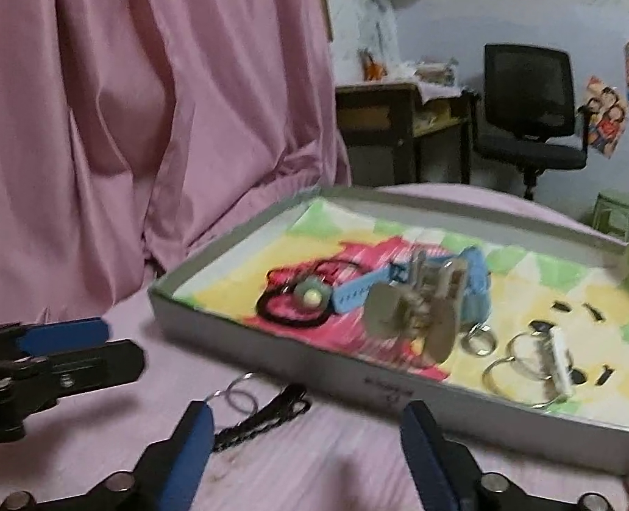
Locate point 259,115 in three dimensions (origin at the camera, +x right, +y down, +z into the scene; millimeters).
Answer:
(-124, -330, 826)

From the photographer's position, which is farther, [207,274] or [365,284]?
[207,274]

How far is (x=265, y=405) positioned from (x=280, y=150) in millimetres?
778

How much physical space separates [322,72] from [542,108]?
1.191 metres

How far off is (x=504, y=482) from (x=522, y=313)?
0.201 meters

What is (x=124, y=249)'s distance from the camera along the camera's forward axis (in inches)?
18.44

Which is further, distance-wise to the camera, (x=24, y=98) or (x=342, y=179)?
(x=342, y=179)

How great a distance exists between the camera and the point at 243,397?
0.597 ft

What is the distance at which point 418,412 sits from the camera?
10.1 cm

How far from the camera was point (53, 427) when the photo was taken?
0.148m

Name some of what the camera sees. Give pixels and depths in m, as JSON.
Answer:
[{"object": "green bead", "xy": [300, 303], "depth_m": 0.249}, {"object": "metal clip", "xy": [414, 312], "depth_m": 0.177}, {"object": "black strap", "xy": [267, 410], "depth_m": 0.171}, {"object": "blue watch strap", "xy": [473, 273], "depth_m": 0.213}, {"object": "pink curtain", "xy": [56, 114], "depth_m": 0.376}, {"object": "black office chair", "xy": [529, 103], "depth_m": 1.475}]

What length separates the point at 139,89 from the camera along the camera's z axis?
47.3 centimetres

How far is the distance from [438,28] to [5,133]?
2035 mm

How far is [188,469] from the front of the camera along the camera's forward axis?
0.266 ft

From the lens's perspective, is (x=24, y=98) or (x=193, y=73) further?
(x=193, y=73)

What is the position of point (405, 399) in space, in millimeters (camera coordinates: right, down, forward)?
(42, 64, 156)

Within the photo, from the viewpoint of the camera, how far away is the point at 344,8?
53.61 inches

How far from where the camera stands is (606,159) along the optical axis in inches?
58.81
